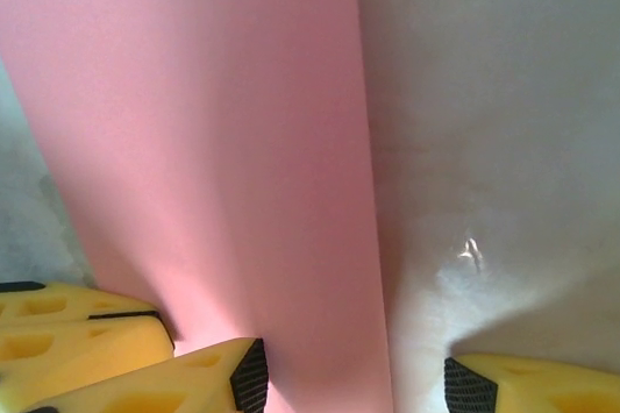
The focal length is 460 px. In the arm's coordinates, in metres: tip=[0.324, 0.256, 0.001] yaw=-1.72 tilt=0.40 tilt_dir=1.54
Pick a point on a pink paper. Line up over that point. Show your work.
Pink paper: at (177, 42)
Where the gripper would land: (368, 359)
Offset right in the image ~ -0.029 m
Offset up in the image ~ 0.062 m
Image right, in the arm's axes = (cos(yaw), sin(yaw)) = (cos(-1.72), sin(-1.72)) = (-0.149, -0.989)
Image up, in the arm's axes = (-sin(yaw), cos(yaw)) = (0.989, -0.149)
Move = offset right * image right + offset up * image up = -0.029 * (-0.149, -0.989) + 0.062 * (0.989, -0.149) = (0.066, 0.019) m
New position = tip + move = (0.324, 0.256) + (0.066, 0.019) = (0.390, 0.275) m
Distance to move = sqrt(0.066**2 + 0.019**2) = 0.069 m
Lined up before the move (within 0.02 m)? 0.069 >= 0.02, so no
